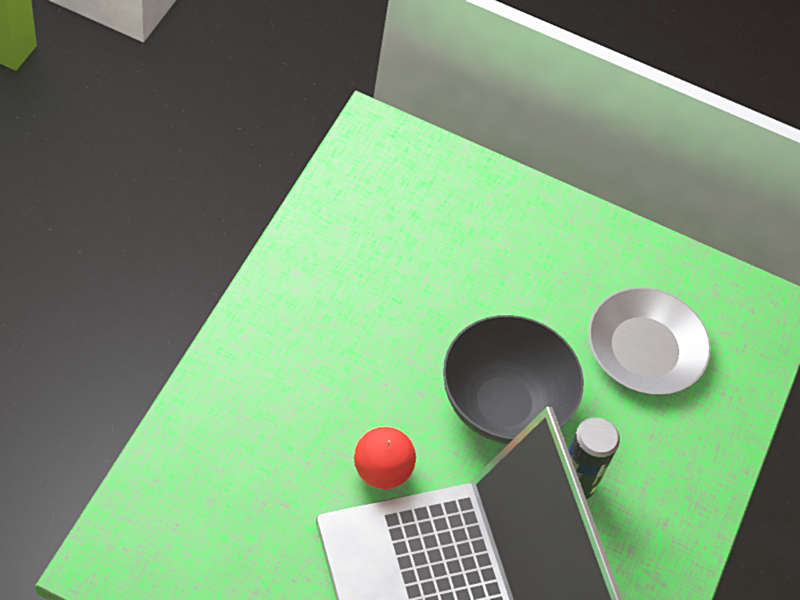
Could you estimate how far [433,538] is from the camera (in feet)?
6.21

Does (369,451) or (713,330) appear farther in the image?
(713,330)

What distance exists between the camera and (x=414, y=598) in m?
1.85

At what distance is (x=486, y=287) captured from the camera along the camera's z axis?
2112 mm

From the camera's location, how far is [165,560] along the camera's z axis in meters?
1.85

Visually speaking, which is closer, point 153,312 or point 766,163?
point 766,163

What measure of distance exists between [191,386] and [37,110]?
4.979 feet

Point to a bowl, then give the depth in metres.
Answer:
(510, 375), 2.037 metres

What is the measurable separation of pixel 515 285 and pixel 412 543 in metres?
0.42

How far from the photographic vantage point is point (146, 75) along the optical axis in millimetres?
3398

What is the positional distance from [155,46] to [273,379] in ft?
5.37

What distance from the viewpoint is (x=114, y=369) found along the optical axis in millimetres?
3005

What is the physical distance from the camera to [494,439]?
75.80 inches

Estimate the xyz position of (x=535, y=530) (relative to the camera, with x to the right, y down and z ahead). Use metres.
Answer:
(0.159, 0.271, 1.822)

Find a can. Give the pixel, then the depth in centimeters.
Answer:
(593, 451), 184.5 centimeters

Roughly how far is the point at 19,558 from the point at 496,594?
1.22 metres

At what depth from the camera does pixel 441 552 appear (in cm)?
188.5

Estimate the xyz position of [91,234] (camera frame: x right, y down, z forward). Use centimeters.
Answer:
(-63.0, -13.4, 316.3)
